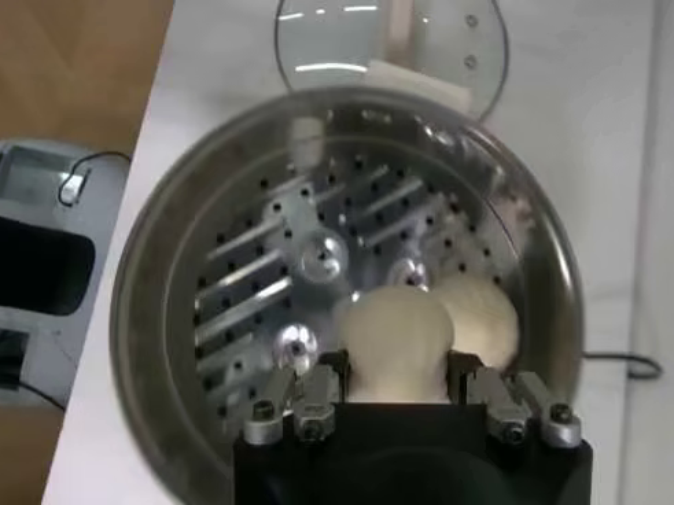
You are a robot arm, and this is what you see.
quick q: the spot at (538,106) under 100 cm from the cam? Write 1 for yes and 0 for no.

1

